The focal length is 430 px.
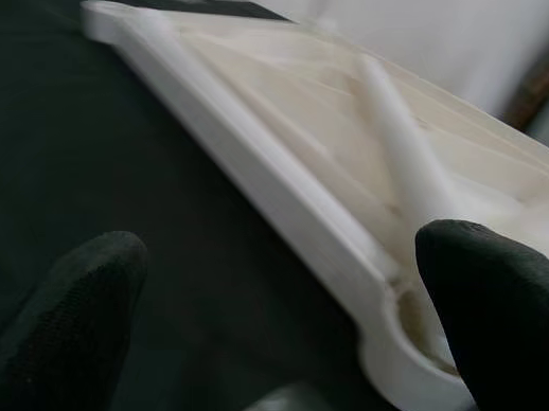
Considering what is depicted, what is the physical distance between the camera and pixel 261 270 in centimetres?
25.0

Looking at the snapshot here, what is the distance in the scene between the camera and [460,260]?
0.283 ft

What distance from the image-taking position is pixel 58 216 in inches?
9.05

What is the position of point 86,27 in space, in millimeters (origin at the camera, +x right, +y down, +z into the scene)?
(-196, -186, 433)

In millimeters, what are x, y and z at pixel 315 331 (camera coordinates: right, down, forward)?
(21, 66, 230)

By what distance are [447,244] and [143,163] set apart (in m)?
0.239

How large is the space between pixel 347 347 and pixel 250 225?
95 mm

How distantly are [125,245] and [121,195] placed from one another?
18.3cm

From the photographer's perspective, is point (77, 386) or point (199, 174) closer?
point (77, 386)

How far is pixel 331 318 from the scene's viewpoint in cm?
24.0

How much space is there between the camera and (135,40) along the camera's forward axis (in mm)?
397

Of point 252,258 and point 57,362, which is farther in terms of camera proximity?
point 252,258

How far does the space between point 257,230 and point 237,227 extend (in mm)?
13

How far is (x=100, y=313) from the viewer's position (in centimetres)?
7.3

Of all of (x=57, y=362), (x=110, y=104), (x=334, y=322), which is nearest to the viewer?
(x=57, y=362)

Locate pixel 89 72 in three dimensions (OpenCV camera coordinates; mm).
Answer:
(-163, -117, 367)

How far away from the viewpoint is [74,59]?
1.235 feet

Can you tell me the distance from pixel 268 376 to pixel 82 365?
0.149m

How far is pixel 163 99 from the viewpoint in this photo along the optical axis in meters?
0.367

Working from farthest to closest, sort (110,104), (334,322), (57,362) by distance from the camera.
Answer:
(110,104)
(334,322)
(57,362)

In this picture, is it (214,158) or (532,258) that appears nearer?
(532,258)

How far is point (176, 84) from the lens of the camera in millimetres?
349
